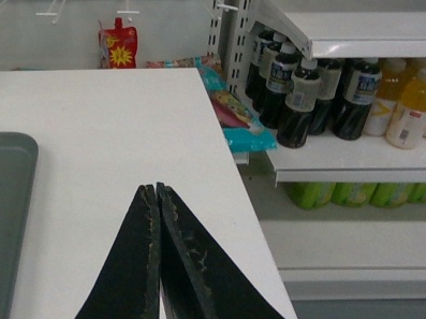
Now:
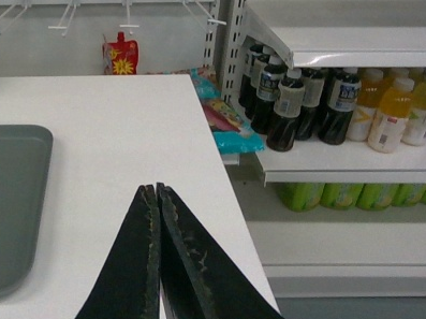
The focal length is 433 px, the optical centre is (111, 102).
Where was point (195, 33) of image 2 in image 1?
[200, 19]
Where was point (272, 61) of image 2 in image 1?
[283, 50]
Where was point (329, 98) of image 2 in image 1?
[346, 90]
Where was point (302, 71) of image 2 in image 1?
[318, 61]
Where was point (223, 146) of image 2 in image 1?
[232, 144]
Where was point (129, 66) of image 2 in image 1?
[127, 54]
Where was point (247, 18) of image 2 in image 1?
[256, 2]
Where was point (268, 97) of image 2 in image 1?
[279, 89]
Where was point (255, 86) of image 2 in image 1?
[265, 77]
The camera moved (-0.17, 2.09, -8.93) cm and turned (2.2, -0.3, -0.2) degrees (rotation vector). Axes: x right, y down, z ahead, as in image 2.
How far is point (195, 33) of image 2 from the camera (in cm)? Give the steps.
In image 1: (200, 19)
Lens distortion: small
Corrected for the turn = (200, 19) rotated by (-2.2, 0.3, 0.2) degrees = (202, 36)
Shift in x = 202 − 195 = 7 px, too small to triangulate
Estimated depth ≈ 118.1 cm
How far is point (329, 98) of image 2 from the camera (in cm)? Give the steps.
In image 1: (346, 90)
Lens distortion: small
Corrected for the turn = (346, 90) rotated by (-2.2, 0.3, 0.2) degrees = (349, 107)
Shift in x = 349 − 329 = 20 px
Pixels from centre = 349 − 111 = 238 px
Depth = (focal length × move right − pixels from centre × move ahead) / shift = (433 × (-0.17) − 238 × (-8.93)) / 20 = (-73.61 − (-2125.34)) / 20 = 2051.73 / 20 = 102.6 cm
